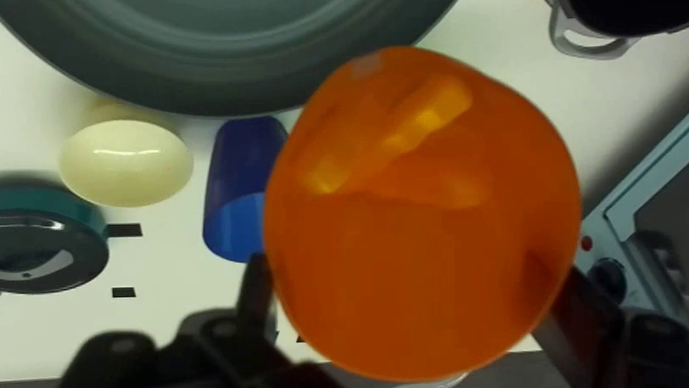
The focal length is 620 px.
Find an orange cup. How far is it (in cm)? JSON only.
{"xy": [415, 261], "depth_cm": 16.3}
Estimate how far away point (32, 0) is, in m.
0.31
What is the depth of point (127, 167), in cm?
41.7
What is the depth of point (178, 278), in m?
0.57
